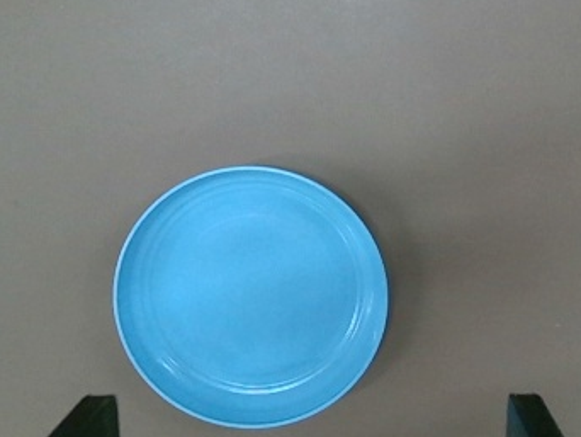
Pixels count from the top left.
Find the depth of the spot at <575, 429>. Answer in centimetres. 52.2 centimetres
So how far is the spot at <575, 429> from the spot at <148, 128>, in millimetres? 407 millimetres
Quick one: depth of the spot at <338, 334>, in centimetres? 50.4 centimetres
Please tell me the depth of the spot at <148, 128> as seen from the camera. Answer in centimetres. 49.0 centimetres
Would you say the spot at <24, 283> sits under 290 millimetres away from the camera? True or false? false
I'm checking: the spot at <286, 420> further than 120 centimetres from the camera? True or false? false
